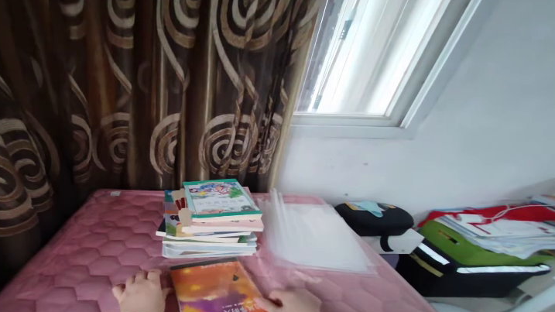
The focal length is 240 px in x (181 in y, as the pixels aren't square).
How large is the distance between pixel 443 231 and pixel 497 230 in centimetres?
17.7

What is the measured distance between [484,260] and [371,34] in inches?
53.98

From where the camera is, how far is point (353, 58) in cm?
134.5

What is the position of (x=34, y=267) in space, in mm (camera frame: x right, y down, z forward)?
(-487, 298, 339)

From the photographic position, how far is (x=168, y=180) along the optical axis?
80.9 centimetres

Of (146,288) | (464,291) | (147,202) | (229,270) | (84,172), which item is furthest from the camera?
(464,291)

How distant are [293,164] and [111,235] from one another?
2.587ft

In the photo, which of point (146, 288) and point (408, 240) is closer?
point (146, 288)

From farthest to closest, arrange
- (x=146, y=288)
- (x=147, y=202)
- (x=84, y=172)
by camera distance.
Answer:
(x=147, y=202)
(x=84, y=172)
(x=146, y=288)

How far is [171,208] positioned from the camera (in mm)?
571

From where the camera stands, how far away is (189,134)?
79.0 centimetres

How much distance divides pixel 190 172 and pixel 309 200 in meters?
0.439

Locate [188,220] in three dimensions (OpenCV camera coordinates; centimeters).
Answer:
(-17.5, 17.1, 45.4)

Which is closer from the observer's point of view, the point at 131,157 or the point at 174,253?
the point at 174,253

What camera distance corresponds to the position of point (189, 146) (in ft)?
2.645

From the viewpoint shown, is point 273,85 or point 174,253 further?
point 273,85

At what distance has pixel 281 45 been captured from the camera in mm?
694

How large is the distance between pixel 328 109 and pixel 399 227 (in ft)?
2.664

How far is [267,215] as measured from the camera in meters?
0.700

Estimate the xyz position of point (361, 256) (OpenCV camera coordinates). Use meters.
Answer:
(0.186, 0.306, 0.597)

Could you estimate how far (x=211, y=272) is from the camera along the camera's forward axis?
0.432 metres

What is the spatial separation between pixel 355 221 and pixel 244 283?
0.804 metres

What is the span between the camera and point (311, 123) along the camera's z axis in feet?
3.460
